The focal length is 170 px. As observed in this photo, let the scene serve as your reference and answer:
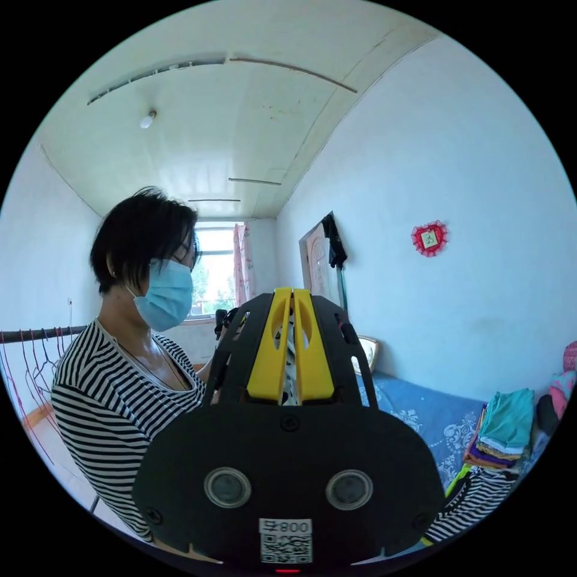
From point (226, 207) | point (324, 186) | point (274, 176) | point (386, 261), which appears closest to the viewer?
point (386, 261)

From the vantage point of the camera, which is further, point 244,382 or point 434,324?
point 434,324

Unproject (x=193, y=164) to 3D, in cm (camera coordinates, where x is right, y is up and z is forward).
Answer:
(-143.0, 189.8, 181.3)

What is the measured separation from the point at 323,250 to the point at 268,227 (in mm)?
2210

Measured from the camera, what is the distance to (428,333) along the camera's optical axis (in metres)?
1.07

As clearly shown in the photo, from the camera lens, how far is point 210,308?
12.552 feet

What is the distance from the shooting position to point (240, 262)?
12.740 feet

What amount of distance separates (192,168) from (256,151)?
1.01 metres

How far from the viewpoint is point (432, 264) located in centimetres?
101.8

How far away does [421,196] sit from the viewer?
97.5cm

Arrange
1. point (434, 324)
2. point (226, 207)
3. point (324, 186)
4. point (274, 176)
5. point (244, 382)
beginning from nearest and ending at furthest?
point (244, 382) < point (434, 324) < point (324, 186) < point (274, 176) < point (226, 207)

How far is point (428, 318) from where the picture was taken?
1078 millimetres

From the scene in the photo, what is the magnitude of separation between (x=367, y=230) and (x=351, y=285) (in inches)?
26.34

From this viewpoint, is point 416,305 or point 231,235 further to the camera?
point 231,235

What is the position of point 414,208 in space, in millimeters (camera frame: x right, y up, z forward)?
(1031, 704, 1061)

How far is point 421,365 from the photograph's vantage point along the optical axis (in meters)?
1.11

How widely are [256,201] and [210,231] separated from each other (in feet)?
4.97

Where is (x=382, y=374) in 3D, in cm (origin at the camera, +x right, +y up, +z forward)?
(94.8, -82.8, 145.3)

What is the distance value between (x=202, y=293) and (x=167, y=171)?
108.64 inches

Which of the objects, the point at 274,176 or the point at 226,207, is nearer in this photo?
the point at 274,176

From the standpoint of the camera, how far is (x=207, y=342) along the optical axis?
3600 mm

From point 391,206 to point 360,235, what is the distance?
49.6 cm

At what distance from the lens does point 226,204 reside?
10.545 feet
